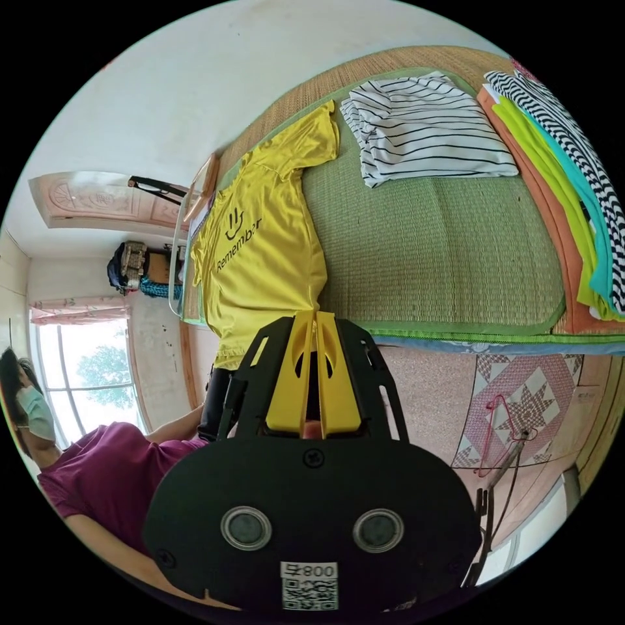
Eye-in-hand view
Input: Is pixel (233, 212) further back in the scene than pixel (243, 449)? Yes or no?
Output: yes
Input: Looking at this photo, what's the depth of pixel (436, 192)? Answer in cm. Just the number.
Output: 19.8
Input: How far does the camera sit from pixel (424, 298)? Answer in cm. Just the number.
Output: 22.3
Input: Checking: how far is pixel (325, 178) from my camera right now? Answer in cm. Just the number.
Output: 32.8
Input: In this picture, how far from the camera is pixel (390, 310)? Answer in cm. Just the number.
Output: 25.4
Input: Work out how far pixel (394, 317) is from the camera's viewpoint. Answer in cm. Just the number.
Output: 25.0
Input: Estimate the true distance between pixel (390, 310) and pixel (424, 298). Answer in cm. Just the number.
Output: 5.2
